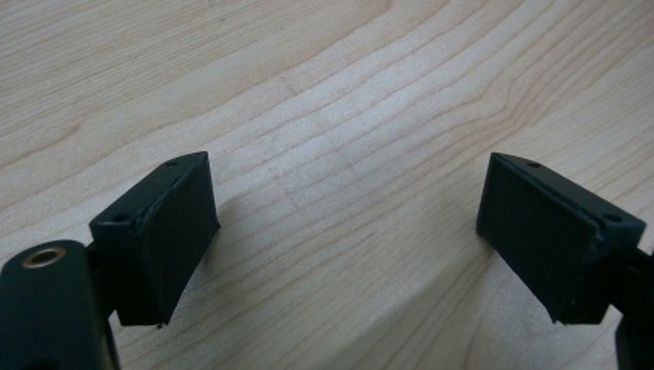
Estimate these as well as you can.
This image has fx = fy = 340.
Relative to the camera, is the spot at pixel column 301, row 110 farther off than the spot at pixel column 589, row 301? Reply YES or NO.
YES.
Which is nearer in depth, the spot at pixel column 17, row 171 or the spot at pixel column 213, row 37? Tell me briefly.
It looks like the spot at pixel column 17, row 171 is nearer.
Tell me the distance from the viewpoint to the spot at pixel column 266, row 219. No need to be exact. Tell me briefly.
11 cm or so.
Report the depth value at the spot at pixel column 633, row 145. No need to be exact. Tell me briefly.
It's about 12 cm away.
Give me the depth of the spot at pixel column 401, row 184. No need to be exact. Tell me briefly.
About 11 cm from the camera.
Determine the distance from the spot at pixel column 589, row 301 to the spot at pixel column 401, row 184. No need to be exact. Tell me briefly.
It's about 6 cm.
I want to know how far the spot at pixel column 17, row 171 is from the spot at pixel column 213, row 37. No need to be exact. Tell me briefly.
Around 8 cm.
